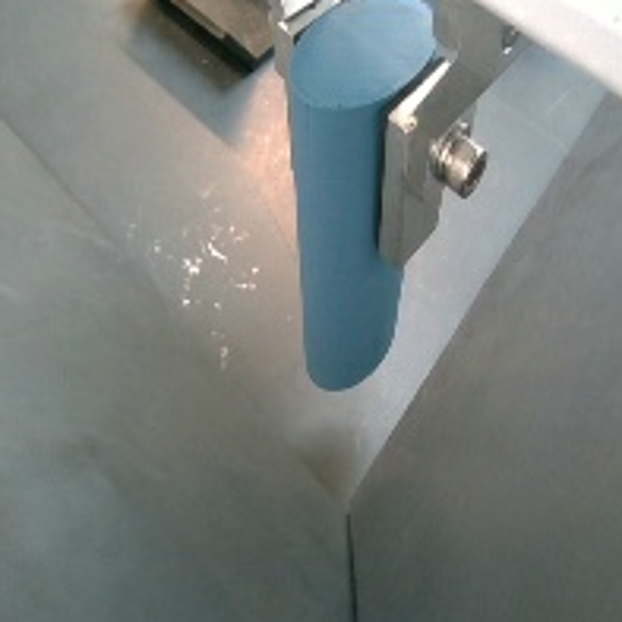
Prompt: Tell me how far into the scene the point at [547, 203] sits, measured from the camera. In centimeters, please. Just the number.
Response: 29.1

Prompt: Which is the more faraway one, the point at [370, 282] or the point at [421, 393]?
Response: point at [421, 393]

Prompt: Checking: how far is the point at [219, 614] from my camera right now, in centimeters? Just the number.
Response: 15.5

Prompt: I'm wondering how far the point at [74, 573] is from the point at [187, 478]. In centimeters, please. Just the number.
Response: 5.0

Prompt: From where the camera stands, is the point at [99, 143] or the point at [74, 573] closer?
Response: point at [74, 573]

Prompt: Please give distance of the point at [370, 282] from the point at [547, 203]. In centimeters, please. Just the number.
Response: 19.3

